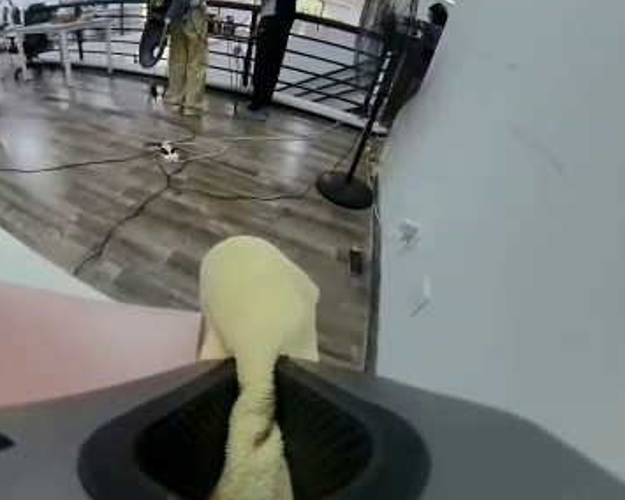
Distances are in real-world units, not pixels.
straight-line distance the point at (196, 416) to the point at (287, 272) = 73 millimetres
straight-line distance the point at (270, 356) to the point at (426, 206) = 1048 millimetres
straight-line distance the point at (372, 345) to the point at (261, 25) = 2531 millimetres
